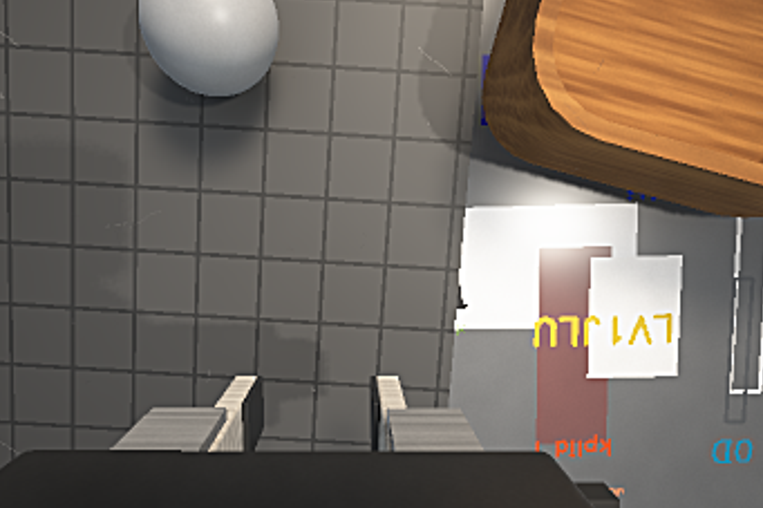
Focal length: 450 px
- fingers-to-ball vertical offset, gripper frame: 4 in up.
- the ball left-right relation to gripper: Left.
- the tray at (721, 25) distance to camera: 6 in.
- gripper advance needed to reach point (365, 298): 2 in.
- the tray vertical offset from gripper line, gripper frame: 5 in up.
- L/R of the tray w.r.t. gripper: Right.
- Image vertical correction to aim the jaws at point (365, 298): Up.
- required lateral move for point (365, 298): Right.
